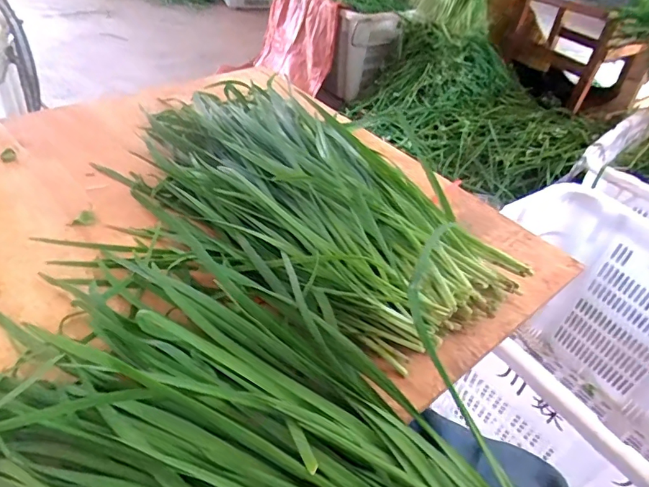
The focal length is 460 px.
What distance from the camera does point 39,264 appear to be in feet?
1.345

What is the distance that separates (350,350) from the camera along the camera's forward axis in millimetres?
329

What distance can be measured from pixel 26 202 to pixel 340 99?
160.5 cm

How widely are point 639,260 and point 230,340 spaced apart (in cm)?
83.8

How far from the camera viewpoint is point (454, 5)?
155.6cm

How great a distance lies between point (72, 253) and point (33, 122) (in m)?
0.278

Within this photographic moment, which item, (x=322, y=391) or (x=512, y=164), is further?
(x=512, y=164)

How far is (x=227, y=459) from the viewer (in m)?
0.273

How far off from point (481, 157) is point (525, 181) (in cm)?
15.5

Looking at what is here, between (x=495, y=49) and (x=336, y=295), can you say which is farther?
(x=495, y=49)

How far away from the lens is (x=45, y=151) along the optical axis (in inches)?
21.88

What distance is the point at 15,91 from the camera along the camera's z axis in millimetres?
1374

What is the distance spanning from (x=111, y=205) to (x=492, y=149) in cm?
132.1

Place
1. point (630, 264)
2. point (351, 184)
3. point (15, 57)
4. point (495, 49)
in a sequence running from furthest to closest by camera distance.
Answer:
point (495, 49), point (15, 57), point (630, 264), point (351, 184)

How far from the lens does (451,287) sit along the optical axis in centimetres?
36.6

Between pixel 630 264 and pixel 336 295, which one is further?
pixel 630 264

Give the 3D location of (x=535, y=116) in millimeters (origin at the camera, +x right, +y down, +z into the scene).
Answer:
(740, -445, 1615)

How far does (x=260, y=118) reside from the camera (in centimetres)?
54.6

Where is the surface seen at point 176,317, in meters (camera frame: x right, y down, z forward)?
(-0.119, 0.059, 0.372)

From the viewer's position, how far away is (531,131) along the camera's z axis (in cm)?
151.3

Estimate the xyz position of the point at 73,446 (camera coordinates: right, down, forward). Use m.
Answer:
(-0.148, 0.120, 0.272)

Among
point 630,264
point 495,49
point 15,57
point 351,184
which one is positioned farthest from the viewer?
point 495,49

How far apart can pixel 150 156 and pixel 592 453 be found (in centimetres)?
63.6
